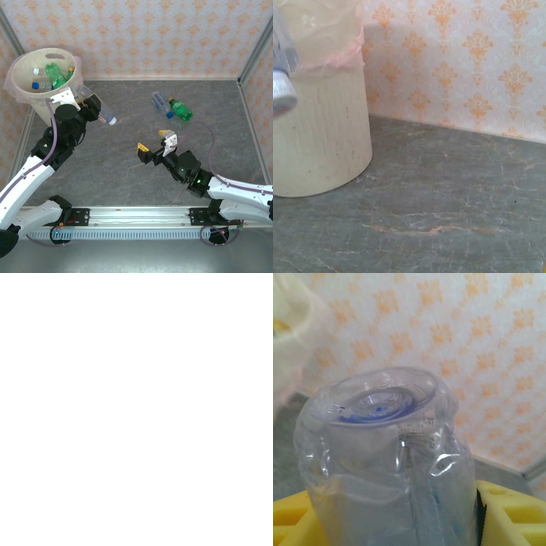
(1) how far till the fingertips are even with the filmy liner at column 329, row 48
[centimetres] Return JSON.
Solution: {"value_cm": 38.1}
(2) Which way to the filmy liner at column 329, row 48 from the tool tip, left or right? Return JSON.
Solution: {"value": "left"}
